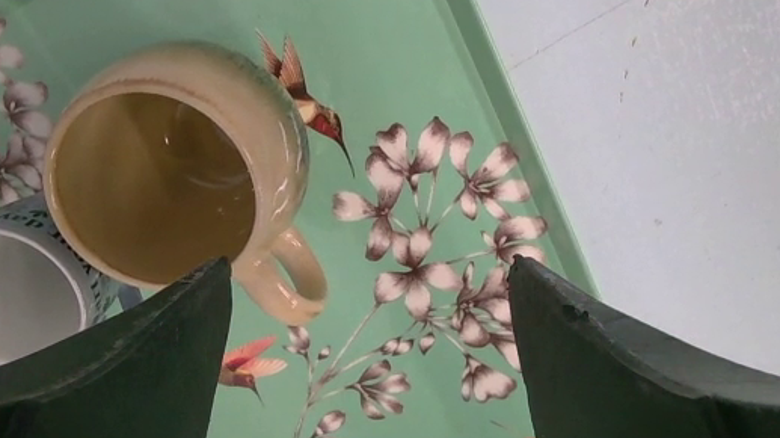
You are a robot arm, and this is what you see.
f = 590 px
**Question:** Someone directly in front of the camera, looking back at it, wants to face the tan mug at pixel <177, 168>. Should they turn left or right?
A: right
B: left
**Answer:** A

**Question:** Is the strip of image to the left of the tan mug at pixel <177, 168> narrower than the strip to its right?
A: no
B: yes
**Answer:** B

